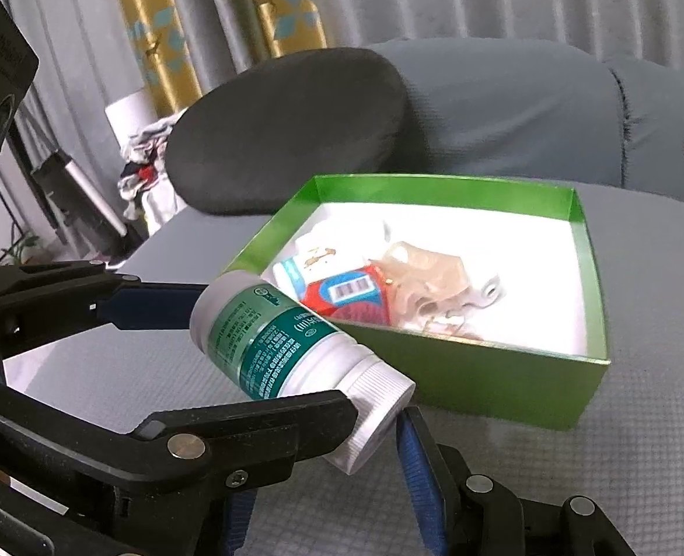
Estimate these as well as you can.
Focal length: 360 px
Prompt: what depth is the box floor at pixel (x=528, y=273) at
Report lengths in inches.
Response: 11.7in

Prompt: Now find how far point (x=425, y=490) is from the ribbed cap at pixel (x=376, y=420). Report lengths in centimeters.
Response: 2.4cm

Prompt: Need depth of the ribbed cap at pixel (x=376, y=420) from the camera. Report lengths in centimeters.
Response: 9.2cm

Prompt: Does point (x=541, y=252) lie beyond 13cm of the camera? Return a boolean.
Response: true

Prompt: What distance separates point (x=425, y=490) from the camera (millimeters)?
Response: 73mm

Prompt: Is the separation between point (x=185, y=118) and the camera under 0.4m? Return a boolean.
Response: false

